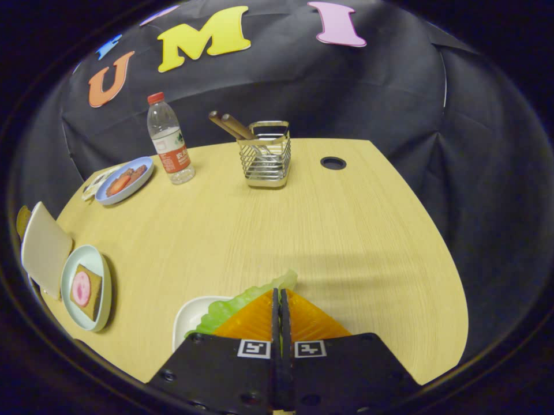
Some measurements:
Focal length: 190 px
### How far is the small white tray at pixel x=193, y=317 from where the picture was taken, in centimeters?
The depth is 15.3 cm.

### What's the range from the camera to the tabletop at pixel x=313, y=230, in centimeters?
Roughly 25.1 cm from the viewpoint.

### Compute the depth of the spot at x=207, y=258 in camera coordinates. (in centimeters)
I'd estimate 22.5 cm.

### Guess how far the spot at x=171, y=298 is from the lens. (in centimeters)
Approximately 17.4 cm.

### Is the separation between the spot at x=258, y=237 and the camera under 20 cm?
no

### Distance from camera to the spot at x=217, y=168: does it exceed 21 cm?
yes

